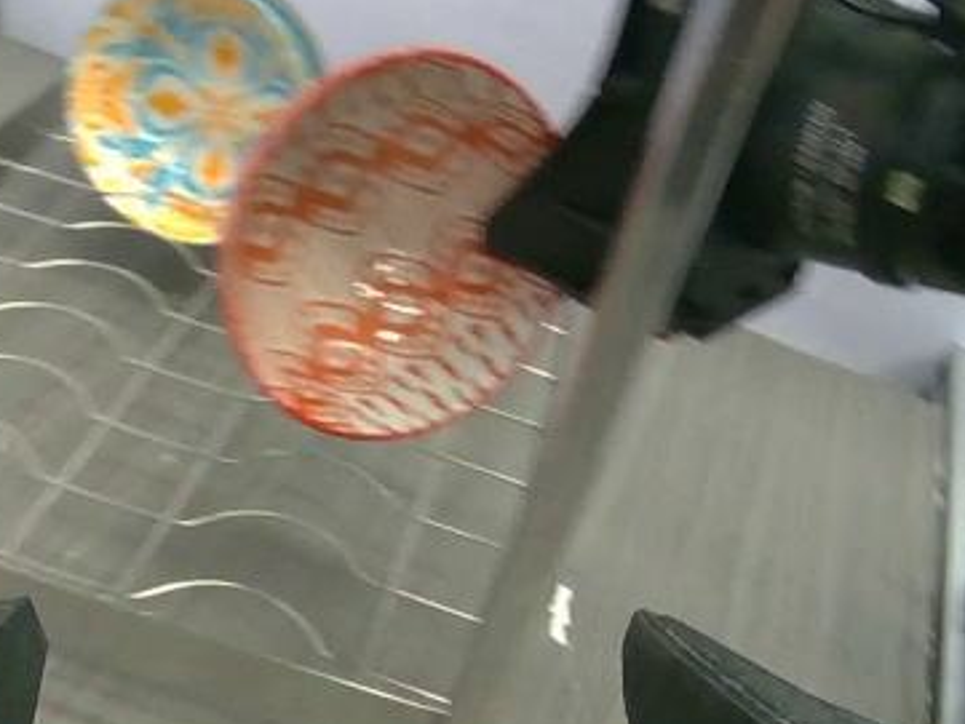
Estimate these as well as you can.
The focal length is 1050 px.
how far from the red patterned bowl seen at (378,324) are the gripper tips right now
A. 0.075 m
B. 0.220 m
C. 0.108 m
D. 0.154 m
B. 0.220 m
